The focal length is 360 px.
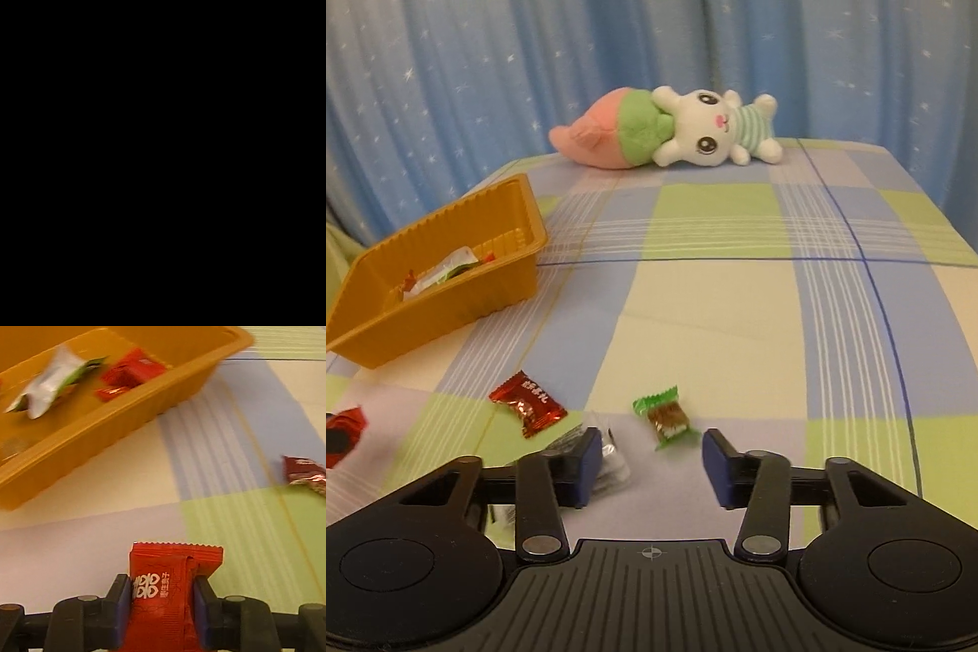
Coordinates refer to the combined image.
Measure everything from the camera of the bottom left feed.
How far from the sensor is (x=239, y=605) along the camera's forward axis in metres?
0.099

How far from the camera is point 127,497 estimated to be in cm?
25.3

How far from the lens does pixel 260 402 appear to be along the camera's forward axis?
331 mm

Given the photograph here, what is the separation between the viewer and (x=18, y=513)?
0.237m

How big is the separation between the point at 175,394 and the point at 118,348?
12.1cm

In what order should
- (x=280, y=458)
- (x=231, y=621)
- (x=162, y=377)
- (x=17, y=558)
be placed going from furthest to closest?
(x=280, y=458) > (x=162, y=377) > (x=17, y=558) > (x=231, y=621)

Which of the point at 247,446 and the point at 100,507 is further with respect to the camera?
the point at 247,446

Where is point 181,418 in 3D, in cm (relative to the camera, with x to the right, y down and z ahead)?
(1.6, -6.2, 30.8)

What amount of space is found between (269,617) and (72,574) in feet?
0.503

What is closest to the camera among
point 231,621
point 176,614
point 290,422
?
point 231,621

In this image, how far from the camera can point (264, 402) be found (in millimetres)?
333

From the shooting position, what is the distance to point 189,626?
13.7 centimetres

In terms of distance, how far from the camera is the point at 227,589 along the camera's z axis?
0.704ft

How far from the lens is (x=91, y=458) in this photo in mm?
273

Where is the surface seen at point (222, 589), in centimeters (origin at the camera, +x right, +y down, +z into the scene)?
(3.7, 6.2, 21.4)

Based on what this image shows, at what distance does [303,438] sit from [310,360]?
153 millimetres

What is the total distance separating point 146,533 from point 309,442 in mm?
174

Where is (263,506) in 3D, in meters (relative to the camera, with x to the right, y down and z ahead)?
(0.075, 0.013, 0.256)

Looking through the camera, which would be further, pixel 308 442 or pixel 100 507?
pixel 308 442

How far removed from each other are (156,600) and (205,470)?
14.9 centimetres

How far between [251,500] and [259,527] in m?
0.024

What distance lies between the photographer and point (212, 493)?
0.260m
